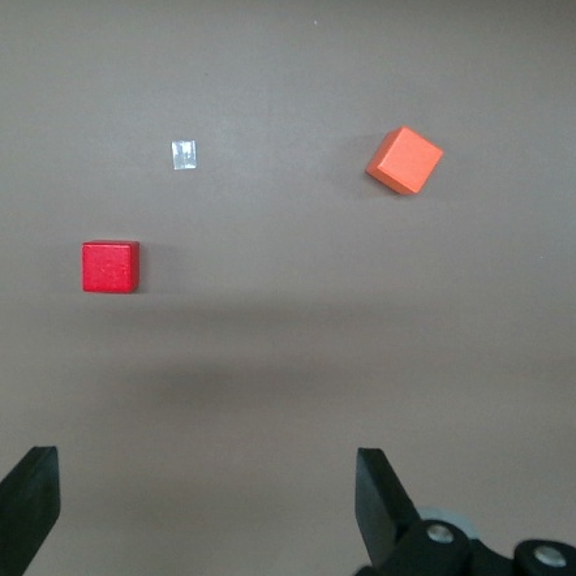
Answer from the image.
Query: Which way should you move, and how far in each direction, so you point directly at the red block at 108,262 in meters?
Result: left by 0.12 m, up by 0.04 m
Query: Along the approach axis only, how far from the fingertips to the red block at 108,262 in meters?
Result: approx. 0.34 m
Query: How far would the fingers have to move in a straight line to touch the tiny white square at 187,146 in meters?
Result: approx. 0.42 m
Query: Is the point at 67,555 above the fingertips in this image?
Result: no
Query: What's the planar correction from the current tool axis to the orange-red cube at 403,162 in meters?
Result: right by 0.17 m, up by 0.14 m
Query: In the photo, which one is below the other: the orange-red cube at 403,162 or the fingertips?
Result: the fingertips
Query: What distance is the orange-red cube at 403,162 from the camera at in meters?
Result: approx. 0.50 m
